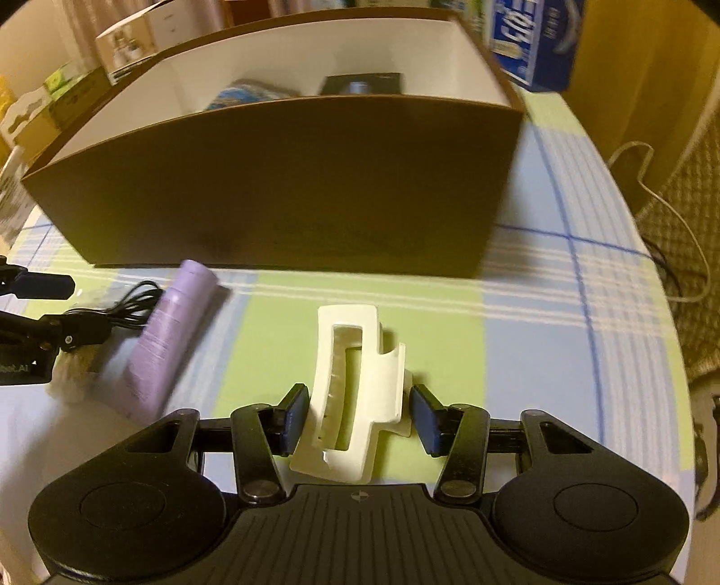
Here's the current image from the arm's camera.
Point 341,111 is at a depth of 115 millimetres.
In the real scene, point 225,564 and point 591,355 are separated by 210 millimetres, point to point.
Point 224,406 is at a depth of 174 millimetres.
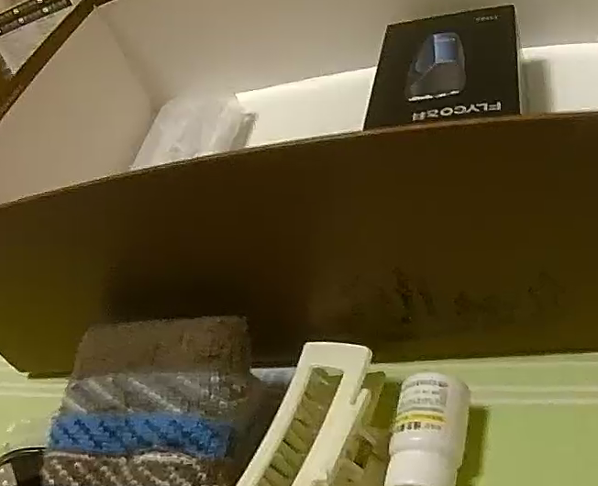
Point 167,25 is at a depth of 467 millimetres.
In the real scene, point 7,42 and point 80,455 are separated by 570 millimetres, point to point.
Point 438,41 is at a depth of 374 millimetres.
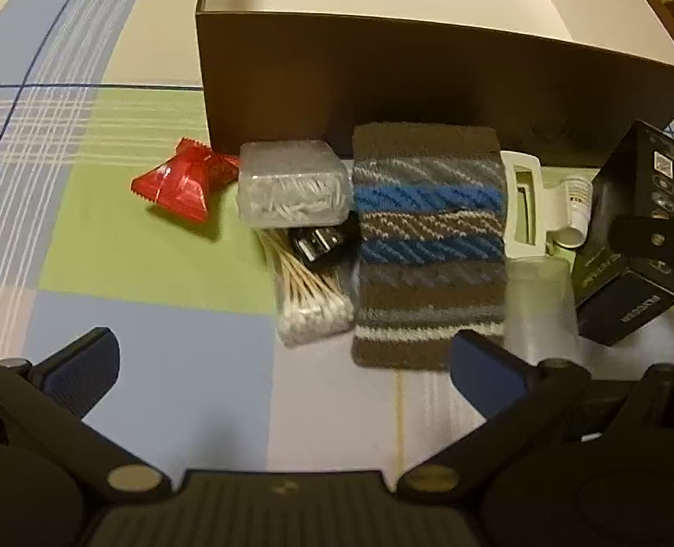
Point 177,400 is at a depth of 259 millimetres.
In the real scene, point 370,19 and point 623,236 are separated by 158 millimetres, point to point.
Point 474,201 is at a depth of 283 millimetres.
